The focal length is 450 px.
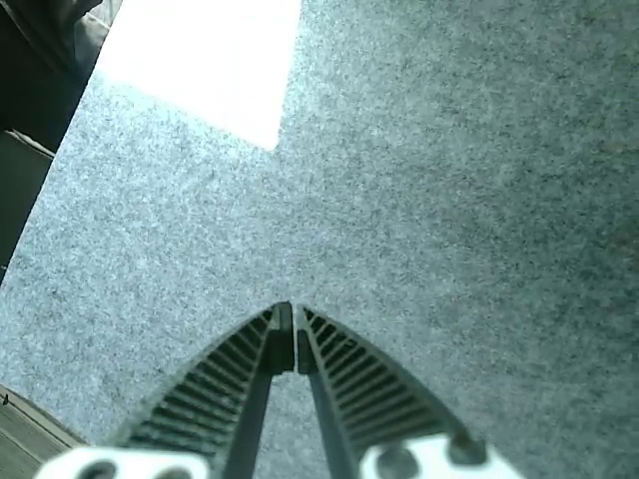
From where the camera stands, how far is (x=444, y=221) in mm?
261

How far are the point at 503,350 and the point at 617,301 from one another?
2.56 inches

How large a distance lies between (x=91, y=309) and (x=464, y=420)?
0.785ft

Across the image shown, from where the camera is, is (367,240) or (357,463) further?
(367,240)

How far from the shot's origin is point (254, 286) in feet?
0.92

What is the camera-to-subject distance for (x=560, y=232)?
0.822 feet

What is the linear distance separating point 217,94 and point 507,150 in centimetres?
17.7

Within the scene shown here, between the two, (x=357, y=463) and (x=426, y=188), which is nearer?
(x=357, y=463)

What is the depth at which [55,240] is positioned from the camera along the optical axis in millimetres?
303

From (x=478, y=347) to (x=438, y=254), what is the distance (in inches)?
2.21

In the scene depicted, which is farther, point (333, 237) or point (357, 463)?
point (333, 237)

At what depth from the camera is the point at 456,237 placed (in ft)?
0.85

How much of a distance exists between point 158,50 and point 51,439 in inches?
25.13

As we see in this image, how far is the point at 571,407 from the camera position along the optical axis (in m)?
0.25

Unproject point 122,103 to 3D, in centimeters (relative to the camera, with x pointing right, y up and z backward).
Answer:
(-12.3, 8.6, -29.8)

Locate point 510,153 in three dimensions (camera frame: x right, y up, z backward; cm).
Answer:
(11.2, 4.6, -25.5)

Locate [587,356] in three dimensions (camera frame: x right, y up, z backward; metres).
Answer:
(0.150, -0.066, -0.247)

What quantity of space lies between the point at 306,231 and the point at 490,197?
0.11 meters

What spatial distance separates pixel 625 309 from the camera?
0.24 meters

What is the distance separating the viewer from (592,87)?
9.74 inches

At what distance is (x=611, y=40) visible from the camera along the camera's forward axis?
246mm
